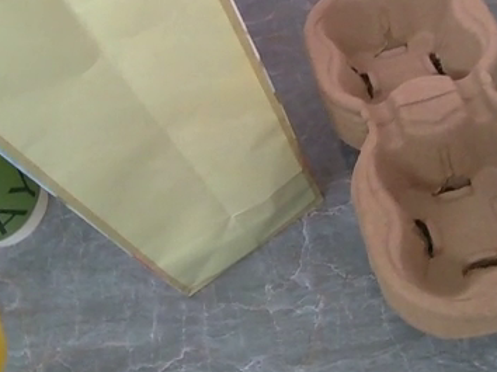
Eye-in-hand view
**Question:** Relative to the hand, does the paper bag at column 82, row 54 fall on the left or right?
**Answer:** left

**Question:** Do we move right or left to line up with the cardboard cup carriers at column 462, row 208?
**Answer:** right

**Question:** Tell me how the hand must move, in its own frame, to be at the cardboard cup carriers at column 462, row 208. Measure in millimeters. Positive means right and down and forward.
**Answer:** (101, 97, 172)

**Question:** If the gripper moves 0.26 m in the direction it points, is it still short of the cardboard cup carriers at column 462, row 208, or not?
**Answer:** No.

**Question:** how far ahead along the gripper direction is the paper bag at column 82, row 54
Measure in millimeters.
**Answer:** 124

